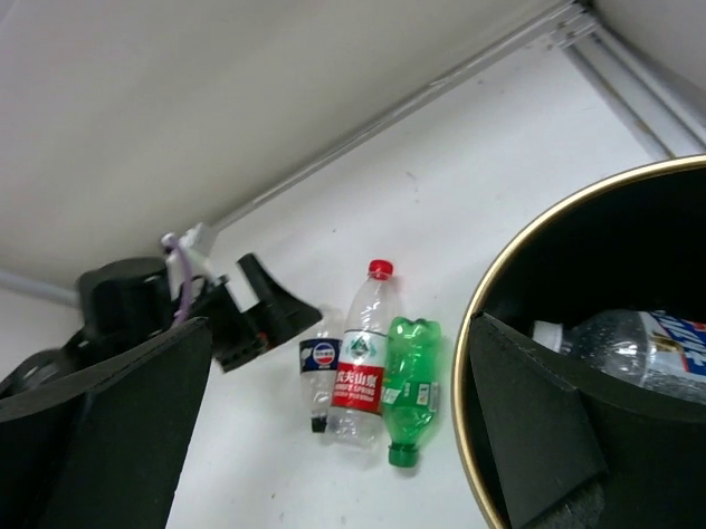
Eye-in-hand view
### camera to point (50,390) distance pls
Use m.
0.087

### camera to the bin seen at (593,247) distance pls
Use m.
0.259

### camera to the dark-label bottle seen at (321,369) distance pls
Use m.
0.537

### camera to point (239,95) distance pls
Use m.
0.689

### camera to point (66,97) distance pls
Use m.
0.642

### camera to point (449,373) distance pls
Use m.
0.499

